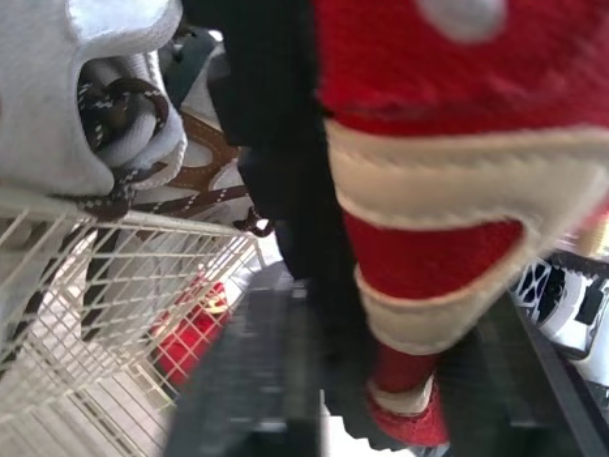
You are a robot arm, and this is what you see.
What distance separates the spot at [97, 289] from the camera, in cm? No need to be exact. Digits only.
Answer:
23
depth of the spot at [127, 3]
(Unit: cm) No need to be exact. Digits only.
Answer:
11
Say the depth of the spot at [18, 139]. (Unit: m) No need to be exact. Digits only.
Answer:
0.11
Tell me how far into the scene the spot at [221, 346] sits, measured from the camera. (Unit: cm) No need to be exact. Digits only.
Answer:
7
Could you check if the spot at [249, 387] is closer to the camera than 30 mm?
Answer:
no
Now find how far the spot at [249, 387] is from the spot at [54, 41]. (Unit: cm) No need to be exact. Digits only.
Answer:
8
